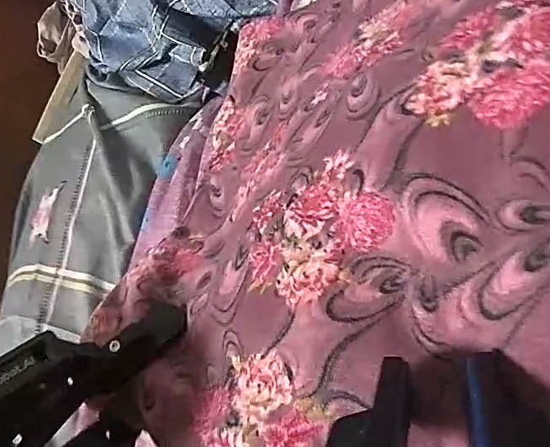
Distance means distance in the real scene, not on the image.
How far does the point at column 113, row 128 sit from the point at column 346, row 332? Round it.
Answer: 45 cm
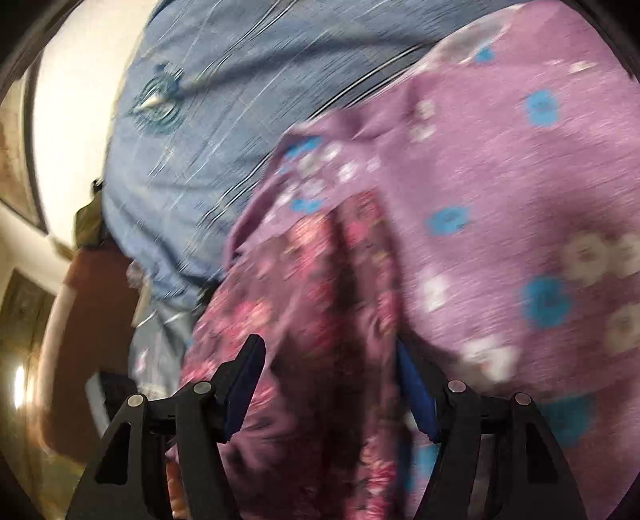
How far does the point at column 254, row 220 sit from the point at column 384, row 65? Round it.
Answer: 25 cm
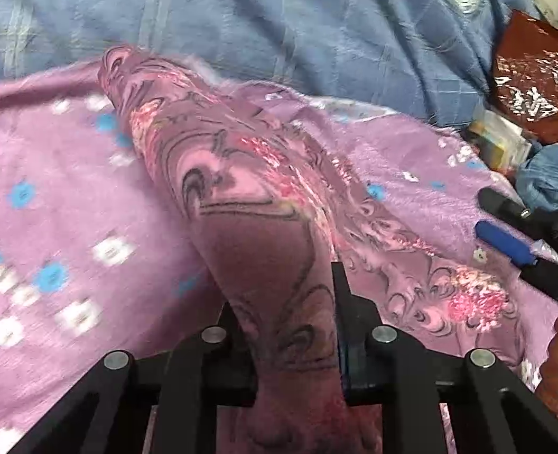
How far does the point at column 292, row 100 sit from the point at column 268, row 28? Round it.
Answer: 8 cm
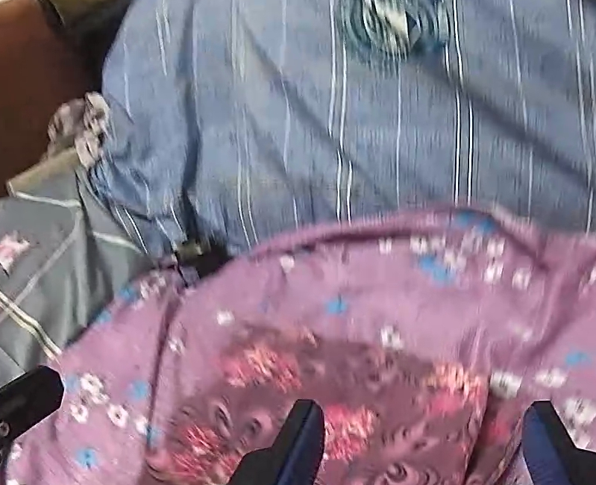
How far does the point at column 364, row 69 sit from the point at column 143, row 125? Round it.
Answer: 34 cm
